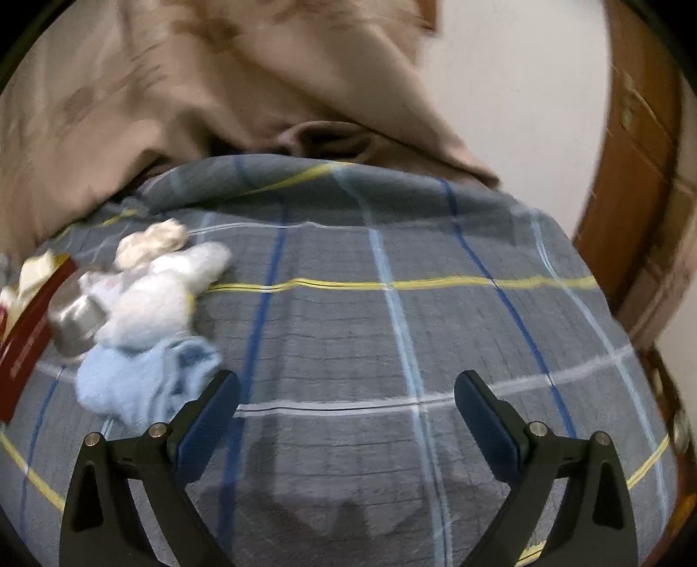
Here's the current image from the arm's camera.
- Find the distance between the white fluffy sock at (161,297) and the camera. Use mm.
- About 143 millimeters.
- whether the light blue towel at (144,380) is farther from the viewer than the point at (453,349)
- No.
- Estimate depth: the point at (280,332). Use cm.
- About 18.5 centimeters.
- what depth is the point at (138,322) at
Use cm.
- About 12.9 centimeters.
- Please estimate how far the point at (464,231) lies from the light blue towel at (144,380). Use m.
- About 0.333 meters.
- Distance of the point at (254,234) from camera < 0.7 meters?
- Yes.
